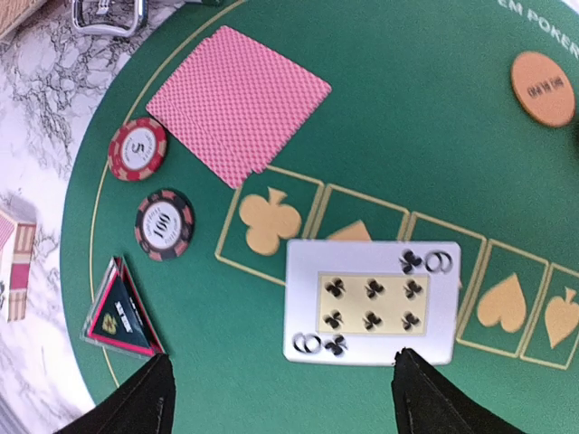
Measured at the fingertips, my distance to the card seen at 365,300 is 6.7 centimeters.
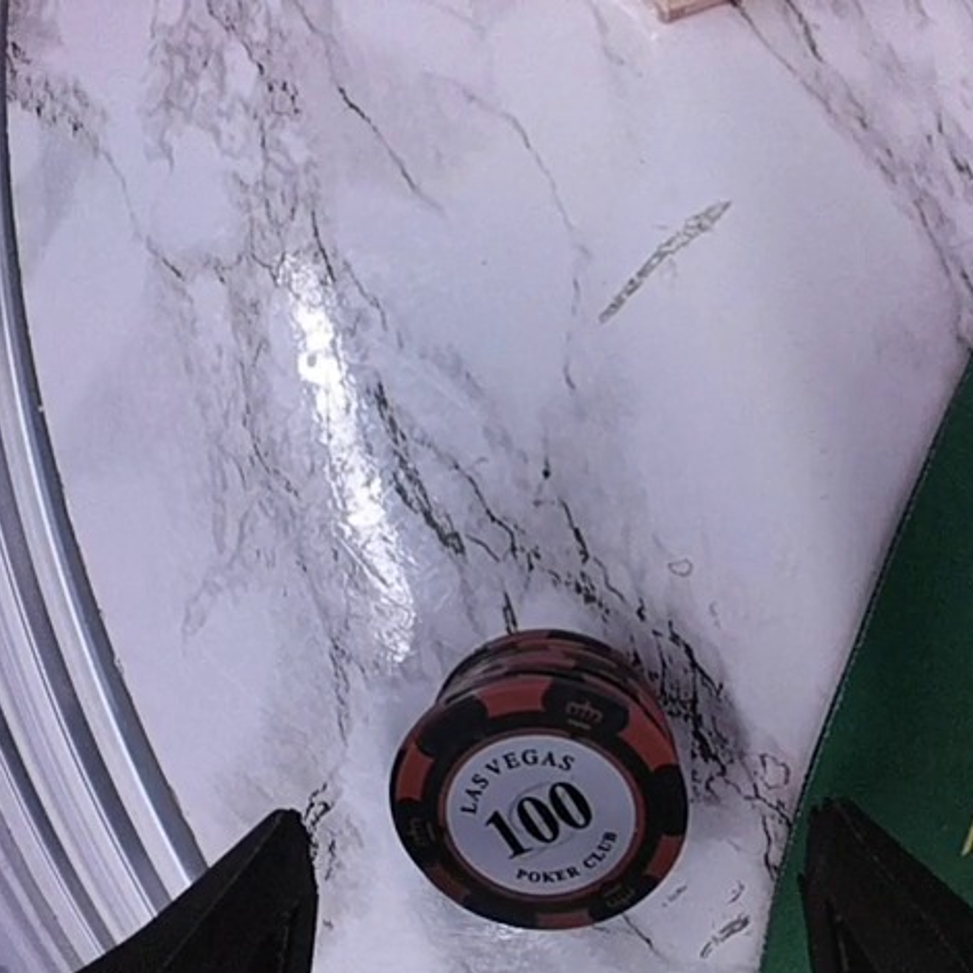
Measured at the fingertips, my distance to the chip seen at 537,781 is 1.6 centimeters.
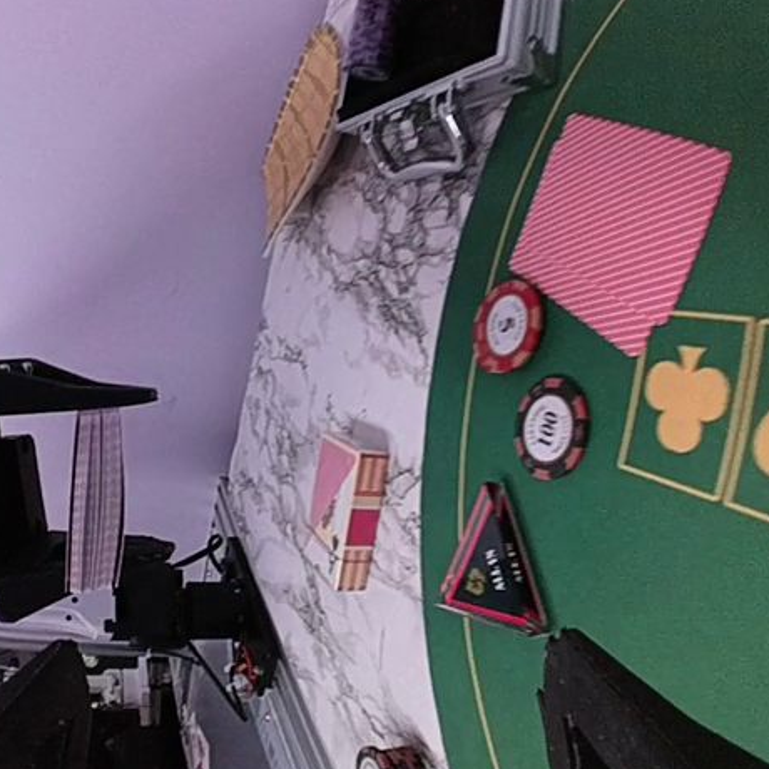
Measured at the fingertips, my distance to the red-white chip seen at 510,323 is 18.4 centimeters.
